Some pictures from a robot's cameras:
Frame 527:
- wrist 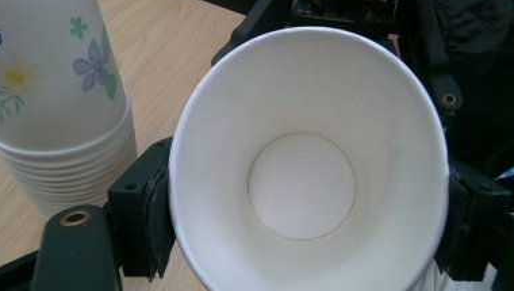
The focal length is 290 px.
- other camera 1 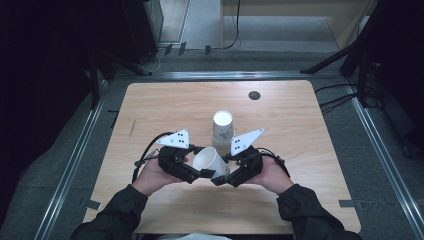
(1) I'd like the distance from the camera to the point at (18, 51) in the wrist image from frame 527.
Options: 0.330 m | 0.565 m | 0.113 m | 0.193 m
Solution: 0.113 m
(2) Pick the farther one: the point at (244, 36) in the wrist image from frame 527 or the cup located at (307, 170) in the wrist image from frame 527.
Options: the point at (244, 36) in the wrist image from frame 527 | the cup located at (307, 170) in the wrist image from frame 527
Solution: the point at (244, 36) in the wrist image from frame 527
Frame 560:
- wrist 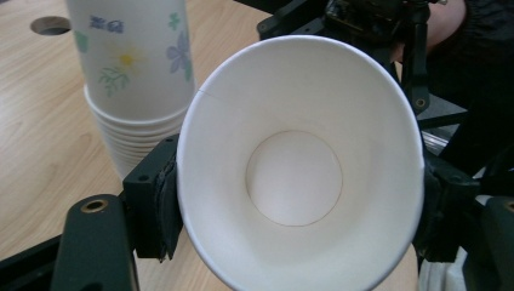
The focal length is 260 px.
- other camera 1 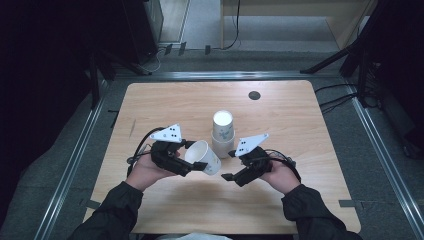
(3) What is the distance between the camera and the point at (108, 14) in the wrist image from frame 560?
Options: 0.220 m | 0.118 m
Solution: 0.118 m
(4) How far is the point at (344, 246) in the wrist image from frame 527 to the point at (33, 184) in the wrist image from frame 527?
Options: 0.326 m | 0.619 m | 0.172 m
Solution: 0.172 m
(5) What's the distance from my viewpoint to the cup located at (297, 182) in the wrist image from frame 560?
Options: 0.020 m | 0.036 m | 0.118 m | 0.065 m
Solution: 0.118 m
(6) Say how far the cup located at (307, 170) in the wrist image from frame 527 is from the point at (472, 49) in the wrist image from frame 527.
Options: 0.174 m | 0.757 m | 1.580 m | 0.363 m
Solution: 0.174 m
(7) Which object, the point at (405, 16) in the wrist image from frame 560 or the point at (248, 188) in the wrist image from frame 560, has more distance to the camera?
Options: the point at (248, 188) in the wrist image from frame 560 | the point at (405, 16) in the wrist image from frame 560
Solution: the point at (405, 16) in the wrist image from frame 560
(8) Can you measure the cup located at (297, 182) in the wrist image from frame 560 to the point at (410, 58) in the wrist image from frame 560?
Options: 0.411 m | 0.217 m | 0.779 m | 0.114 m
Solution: 0.114 m
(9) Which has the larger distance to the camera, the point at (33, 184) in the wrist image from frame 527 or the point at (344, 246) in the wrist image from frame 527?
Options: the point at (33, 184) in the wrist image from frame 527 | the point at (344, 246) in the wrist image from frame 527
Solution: the point at (33, 184) in the wrist image from frame 527
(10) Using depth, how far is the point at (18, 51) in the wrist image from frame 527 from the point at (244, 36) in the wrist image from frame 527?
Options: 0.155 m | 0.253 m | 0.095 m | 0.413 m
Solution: 0.095 m
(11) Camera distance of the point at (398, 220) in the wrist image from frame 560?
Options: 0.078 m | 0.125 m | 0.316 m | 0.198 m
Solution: 0.078 m
